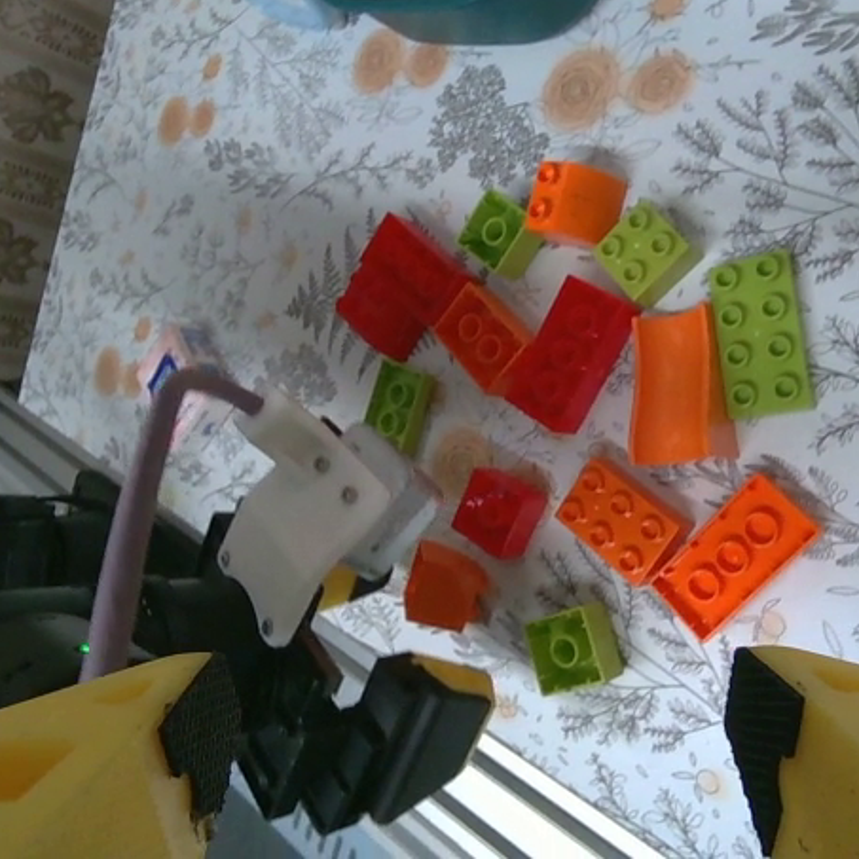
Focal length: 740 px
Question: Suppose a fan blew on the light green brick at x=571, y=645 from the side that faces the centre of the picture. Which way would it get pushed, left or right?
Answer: right

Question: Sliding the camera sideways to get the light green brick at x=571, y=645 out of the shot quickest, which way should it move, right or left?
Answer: left

